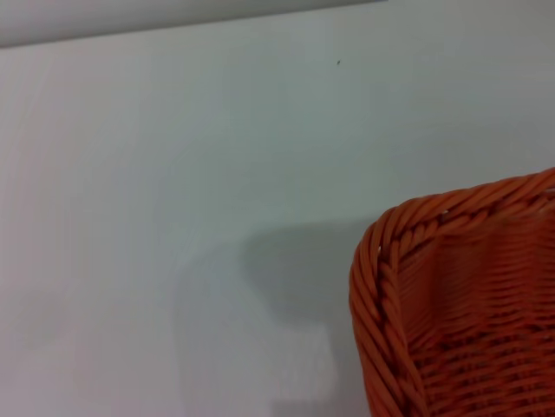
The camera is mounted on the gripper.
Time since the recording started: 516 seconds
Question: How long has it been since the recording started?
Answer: It has been 516 seconds since the recording started.

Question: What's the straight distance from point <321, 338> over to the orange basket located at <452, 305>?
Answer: approximately 6.3 centimeters

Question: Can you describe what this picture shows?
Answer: The corner of an orange-red woven basket with a braided rim sits at the lower right on a plain, pale surface with soft shadows.

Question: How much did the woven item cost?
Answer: The photo doesn't show what it cost.

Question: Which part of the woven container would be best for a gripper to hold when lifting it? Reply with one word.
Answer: Rim

